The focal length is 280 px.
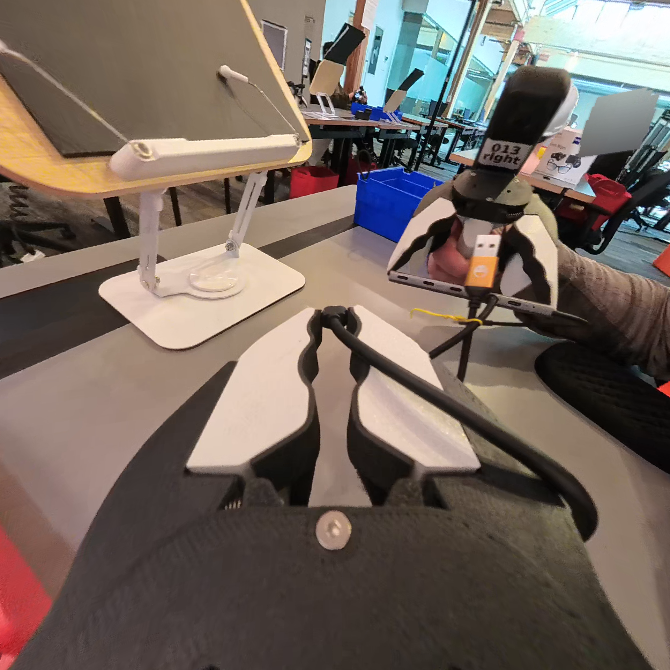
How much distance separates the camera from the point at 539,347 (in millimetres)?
423

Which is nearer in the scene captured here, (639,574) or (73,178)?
(73,178)

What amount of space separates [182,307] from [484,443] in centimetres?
35.7

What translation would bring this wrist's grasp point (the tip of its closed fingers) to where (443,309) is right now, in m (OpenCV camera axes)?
(0.174, -0.030, 0.311)

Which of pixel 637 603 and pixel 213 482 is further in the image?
pixel 637 603

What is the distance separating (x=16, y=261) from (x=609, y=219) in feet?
11.113

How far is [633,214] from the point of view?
4594mm

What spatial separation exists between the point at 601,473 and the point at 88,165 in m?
0.507

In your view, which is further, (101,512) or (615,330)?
(615,330)

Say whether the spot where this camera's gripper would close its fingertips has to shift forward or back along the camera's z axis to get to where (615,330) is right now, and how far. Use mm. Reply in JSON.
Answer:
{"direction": "forward", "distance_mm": 236}

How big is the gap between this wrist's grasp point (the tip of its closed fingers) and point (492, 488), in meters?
0.100

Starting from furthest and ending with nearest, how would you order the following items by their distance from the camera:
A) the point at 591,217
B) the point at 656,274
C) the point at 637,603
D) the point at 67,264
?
1. the point at 656,274
2. the point at 591,217
3. the point at 67,264
4. the point at 637,603

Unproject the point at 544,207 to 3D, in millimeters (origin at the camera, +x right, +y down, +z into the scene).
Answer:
(196, -119, 262)

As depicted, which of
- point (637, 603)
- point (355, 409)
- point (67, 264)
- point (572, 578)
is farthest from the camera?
point (67, 264)

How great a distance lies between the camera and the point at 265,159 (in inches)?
12.06

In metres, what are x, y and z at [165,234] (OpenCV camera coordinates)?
(-0.283, -0.168, 0.469)

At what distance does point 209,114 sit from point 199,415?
30.7 cm

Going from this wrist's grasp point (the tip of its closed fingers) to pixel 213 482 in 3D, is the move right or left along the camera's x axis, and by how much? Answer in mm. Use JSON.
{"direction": "left", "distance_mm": 26}

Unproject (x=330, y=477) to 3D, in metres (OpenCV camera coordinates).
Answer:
(-0.004, 0.118, 0.232)

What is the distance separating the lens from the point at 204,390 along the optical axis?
0.082 metres

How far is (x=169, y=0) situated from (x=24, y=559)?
453mm

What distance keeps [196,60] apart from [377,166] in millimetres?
3569

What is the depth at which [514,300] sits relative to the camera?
0.682ft

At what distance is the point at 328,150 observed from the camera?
3629mm

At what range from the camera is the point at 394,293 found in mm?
461

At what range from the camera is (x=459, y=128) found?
16.102ft

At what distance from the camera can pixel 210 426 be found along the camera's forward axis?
2.81 inches
